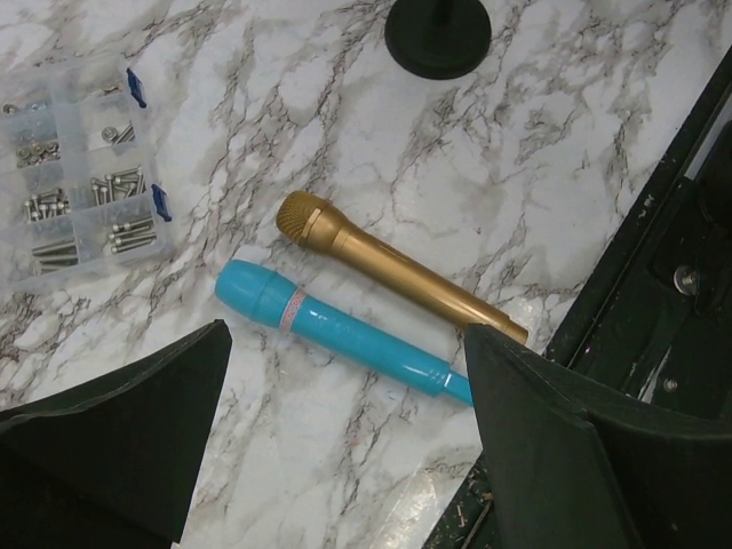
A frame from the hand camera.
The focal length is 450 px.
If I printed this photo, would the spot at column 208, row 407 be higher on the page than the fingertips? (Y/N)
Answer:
N.
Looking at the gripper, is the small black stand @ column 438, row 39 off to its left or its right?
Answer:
Right.
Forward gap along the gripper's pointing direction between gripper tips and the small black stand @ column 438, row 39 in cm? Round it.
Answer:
About 40 cm.
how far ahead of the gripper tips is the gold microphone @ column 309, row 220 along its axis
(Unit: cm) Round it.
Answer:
About 19 cm.
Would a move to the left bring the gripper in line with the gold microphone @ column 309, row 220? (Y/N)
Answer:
Y.
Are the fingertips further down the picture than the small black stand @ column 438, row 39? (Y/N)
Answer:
Y.
